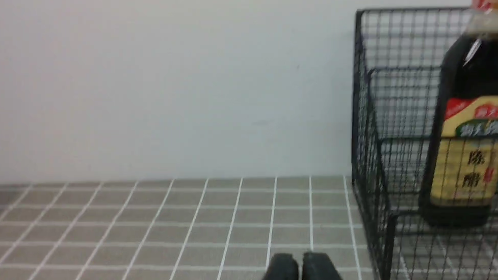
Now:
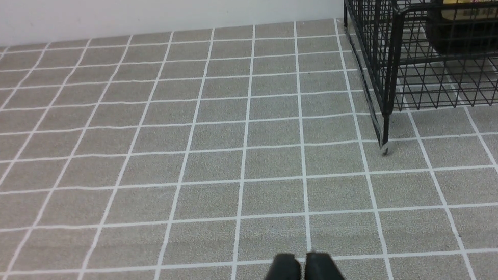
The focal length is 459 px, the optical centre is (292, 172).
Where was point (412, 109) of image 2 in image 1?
[408, 269]
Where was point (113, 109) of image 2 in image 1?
[153, 251]
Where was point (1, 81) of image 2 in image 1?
[59, 216]
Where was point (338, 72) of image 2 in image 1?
[346, 227]
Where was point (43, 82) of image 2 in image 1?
[95, 220]
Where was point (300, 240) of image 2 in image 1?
out of view
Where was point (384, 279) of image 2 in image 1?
out of view
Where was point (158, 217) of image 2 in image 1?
out of view
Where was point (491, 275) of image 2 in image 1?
out of view
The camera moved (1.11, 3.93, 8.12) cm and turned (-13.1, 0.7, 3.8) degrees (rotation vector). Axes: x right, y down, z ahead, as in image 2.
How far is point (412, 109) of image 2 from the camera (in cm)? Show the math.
Same point in image 1: (408, 269)
Lens distortion: small
Without the rotation = (408, 269) rotated by (13.1, -0.7, -3.8) degrees = (402, 155)
Shift in y = 155 − 109 = 46 px
Pixels from centre = 155 − 172 = -17 px
Depth = (focal length × move down − pixels from centre × move ahead) / shift = (459 × 3.93 − (-17) × 8.12) / 46 = (1803.87 − (-138.04)) / 46 = 1941.91 / 46 = 42.2 cm
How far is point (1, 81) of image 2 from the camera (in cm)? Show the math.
Same point in image 1: (59, 216)
Lens distortion: small
Without the rotation = (59, 216) rotated by (13.1, -0.7, -3.8) degrees = (52, 126)
Shift in x = 52 − 1 = 51 px
Pixels from centre = 52 − 292 = -240 px
Depth = (focal length × move right − pixels from centre × move ahead) / shift = (459 × 1.11 − (-240) × 8.12) / 51 = (509.49 − (-1948.8)) / 51 = 2458.29 / 51 = 48.2 cm
